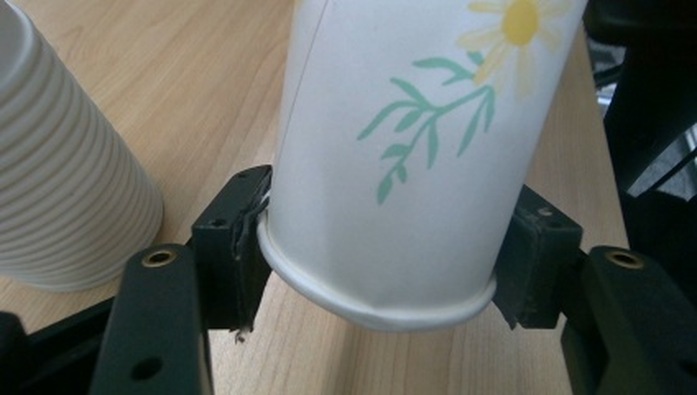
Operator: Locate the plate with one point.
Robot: Plate not visible
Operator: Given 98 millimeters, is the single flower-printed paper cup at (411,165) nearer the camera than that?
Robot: Yes
